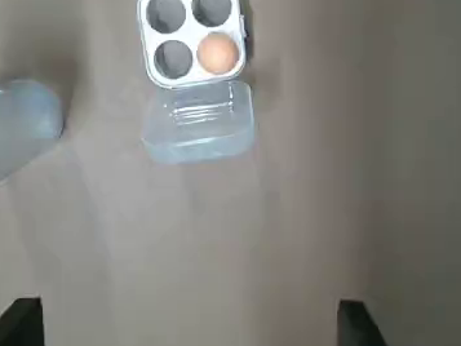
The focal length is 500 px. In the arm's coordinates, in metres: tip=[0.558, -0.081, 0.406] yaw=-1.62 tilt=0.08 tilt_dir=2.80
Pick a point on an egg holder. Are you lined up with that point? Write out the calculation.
Egg holder: at (199, 119)
Going straight down, the gripper lands at: (224, 136)
Error right in the image ≈ -0.029 m
Error up in the image ≈ 0.002 m
Image right, in the arm's axes = (cos(yaw), sin(yaw)) = (cos(-1.62), sin(-1.62)) = (-0.049, -0.999)
Image up, in the arm's axes = (-sin(yaw), cos(yaw)) = (0.999, -0.049)
Move = error right · image right + error up · image up = -0.029 · (-0.049, -0.999) + 0.002 · (0.999, -0.049) = (0.003, 0.029) m
Target = tip + move = (0.558, -0.081) + (0.003, 0.029) = (0.561, -0.052) m
Distance to move = √(0.003² + 0.029²) = 0.029 m
Lined up (within 0.02 m)? 0.029 ≥ 0.02, so no
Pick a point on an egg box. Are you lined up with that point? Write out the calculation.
Egg box: at (182, 12)
Going straight down, the gripper lands at: (224, 136)
Error right in the image ≈ -0.046 m
Error up in the image ≈ 0.111 m
Image right, in the arm's axes = (cos(yaw), sin(yaw)) = (cos(-1.62), sin(-1.62)) = (-0.049, -0.999)
Image up, in the arm's axes = (-sin(yaw), cos(yaw)) = (0.999, -0.049)
Move = error right · image right + error up · image up = -0.046 · (-0.049, -0.999) + 0.111 · (0.999, -0.049) = (0.113, 0.041) m
Target = tip + move = (0.558, -0.081) + (0.113, 0.041) = (0.671, -0.040) m
Distance to move = √(0.113² + 0.041²) = 0.120 m
Lined up (within 0.02 m)? 0.120 ≥ 0.02, so no
